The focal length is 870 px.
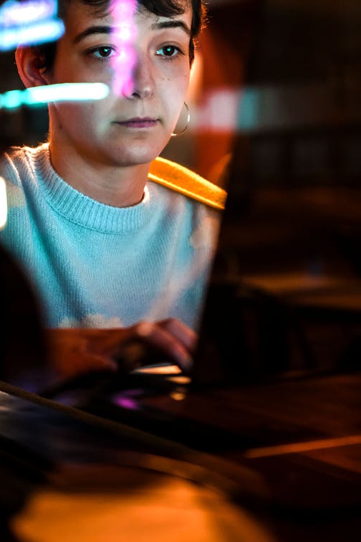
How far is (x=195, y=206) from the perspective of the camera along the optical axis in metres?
0.89

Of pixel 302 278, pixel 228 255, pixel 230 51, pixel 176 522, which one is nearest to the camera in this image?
pixel 176 522

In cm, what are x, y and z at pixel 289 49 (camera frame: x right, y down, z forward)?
(94, -191, 745)

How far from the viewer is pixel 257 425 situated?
1011mm

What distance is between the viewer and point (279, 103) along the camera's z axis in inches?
243

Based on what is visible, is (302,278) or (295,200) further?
(295,200)

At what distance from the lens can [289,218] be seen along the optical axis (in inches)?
261

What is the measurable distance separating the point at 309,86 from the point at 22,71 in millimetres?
5972

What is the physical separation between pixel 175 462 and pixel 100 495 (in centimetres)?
7

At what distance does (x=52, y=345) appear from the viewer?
0.89 metres

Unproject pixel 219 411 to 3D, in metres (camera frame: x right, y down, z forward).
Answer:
(0.05, 0.17, 1.08)

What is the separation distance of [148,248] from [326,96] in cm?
472

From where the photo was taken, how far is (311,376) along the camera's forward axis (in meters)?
1.28

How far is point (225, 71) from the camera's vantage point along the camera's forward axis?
1.03 m

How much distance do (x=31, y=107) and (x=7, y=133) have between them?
60 mm

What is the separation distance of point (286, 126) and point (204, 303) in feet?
16.4

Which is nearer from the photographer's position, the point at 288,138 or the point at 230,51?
the point at 230,51

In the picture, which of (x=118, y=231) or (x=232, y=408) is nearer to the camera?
(x=118, y=231)

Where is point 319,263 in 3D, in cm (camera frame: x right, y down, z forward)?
(74, -4, 462)

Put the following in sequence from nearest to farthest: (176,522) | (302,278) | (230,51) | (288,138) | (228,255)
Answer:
(176,522)
(230,51)
(228,255)
(302,278)
(288,138)

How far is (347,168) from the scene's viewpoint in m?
7.05

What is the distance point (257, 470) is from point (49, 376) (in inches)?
9.4

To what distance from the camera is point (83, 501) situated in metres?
0.62
